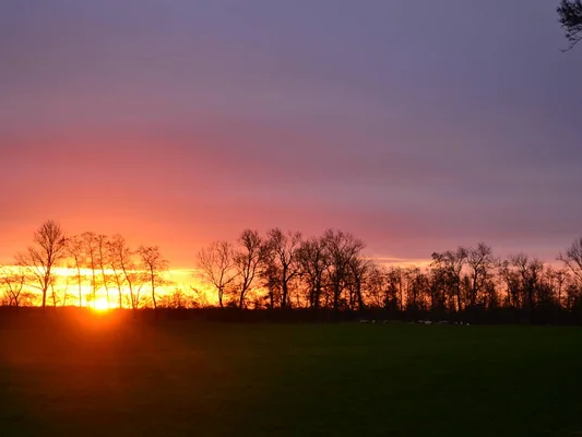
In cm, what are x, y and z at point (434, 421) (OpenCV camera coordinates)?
(399, 565, 1773)

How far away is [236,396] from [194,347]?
59.2 feet

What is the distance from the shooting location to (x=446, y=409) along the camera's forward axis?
62.2 ft

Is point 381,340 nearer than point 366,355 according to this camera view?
No

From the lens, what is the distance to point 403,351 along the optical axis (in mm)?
34526

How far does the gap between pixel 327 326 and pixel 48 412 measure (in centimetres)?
5459

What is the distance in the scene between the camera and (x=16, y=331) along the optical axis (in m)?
50.0

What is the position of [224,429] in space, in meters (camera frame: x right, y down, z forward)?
(-1.76, 5.58, 16.81)

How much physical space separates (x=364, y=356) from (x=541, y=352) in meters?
9.47

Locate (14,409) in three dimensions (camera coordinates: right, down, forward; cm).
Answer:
(-790, 545, 1821)

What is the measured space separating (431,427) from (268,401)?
5236 mm

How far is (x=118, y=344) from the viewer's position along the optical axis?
39.4 m

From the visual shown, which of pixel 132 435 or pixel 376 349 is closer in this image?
pixel 132 435

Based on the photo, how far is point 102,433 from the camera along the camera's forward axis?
1632 cm

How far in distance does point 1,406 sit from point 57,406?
1.56 meters

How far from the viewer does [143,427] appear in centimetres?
1685

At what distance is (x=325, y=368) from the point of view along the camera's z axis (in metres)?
25.9

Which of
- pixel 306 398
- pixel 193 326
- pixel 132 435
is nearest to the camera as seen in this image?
pixel 132 435

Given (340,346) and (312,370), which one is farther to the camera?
(340,346)

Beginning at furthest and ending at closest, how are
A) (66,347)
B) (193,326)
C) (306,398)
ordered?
(193,326) → (66,347) → (306,398)

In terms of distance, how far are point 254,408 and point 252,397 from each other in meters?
1.37

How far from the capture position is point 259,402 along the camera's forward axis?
19.6 m

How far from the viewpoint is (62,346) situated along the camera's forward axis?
3795 cm
